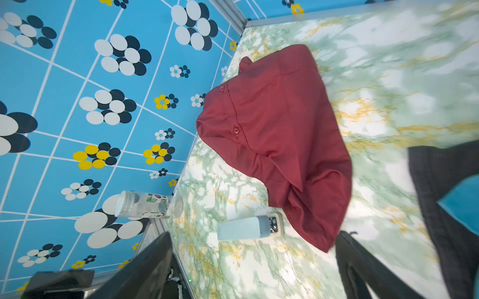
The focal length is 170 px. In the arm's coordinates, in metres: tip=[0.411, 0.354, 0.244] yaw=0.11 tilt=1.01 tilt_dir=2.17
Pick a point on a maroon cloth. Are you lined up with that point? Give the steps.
Maroon cloth: pixel (267, 123)
Going straight down, the gripper lands at: (337, 224)
Gap right in the image ≈ -0.079 m
Gap up in the image ≈ 0.165 m
Image right, in the arm's axes = (cos(yaw), sin(yaw)) = (cos(0.11), sin(0.11)) = (0.994, 0.110)
Image up, in the arm's axes = (-sin(yaw), cos(yaw)) = (-0.110, 0.994)
Move = gap right × image right + gap up × image up = -0.079 × (0.994, 0.110) + 0.165 × (-0.110, 0.994) = (-0.097, 0.155) m
Goal = tip + move = (0.411, 0.354) + (-0.097, 0.155) = (0.314, 0.509) m
Length of the move = √((-0.097)² + 0.155²) = 0.183 m
Lined up (within 0.02 m)? 0.183 ≥ 0.02, so no
